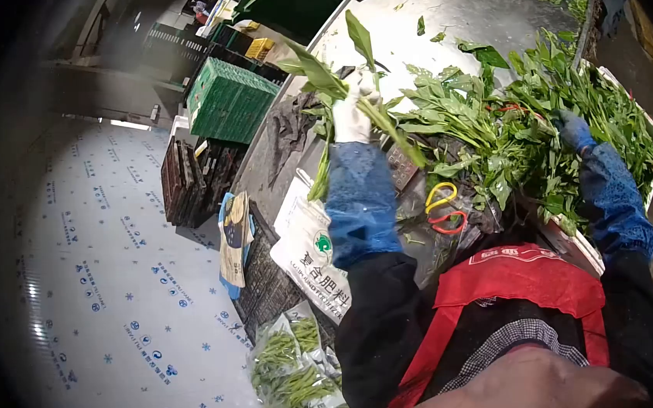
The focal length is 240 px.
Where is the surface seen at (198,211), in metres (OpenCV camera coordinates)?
(-1.013, 0.052, 1.694)

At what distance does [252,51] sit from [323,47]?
2.824 meters

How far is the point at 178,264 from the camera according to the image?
4.668ft

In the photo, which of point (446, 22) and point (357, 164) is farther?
point (446, 22)

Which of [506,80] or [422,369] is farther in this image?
[506,80]

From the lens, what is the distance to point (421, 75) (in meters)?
0.677

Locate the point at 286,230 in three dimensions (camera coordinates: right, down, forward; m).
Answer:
(-0.177, 0.119, 1.048)

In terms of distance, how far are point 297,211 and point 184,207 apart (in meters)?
1.074

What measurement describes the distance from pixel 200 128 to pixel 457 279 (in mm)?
1509

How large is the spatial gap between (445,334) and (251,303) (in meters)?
1.179

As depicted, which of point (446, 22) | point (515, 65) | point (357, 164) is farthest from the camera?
point (446, 22)

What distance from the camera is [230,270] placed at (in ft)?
4.303

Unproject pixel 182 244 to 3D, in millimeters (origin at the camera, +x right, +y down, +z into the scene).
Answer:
(-1125, 301, 1596)

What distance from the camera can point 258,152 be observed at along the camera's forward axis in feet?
4.167

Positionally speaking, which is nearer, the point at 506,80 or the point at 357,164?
the point at 357,164

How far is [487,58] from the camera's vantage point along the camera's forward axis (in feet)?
1.724

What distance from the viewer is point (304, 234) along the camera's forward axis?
98.7 cm

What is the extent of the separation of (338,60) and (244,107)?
28.44 inches

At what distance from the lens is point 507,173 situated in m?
0.468

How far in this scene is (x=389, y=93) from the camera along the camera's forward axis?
75.3 cm

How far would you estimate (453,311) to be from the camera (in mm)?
220

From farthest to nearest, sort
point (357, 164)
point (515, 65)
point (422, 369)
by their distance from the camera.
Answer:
point (515, 65) > point (357, 164) > point (422, 369)

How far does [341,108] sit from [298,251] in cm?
68.6
